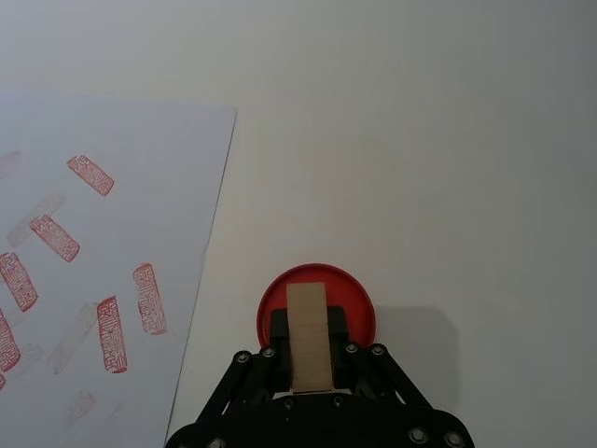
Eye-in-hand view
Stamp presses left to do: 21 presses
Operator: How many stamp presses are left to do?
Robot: 21 presses
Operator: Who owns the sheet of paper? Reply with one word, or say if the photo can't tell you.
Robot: Unknown
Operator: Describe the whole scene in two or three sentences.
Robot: A black gripper holds a tan rectangular block over a round red object on a pale surface. To the left lies a sheet of white paper with several reddish rectangular marks on it, some of them faint.
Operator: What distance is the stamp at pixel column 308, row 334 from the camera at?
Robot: 6.3 inches
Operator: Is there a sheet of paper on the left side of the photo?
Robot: Yes, a sheet of white paper lies on the left side.
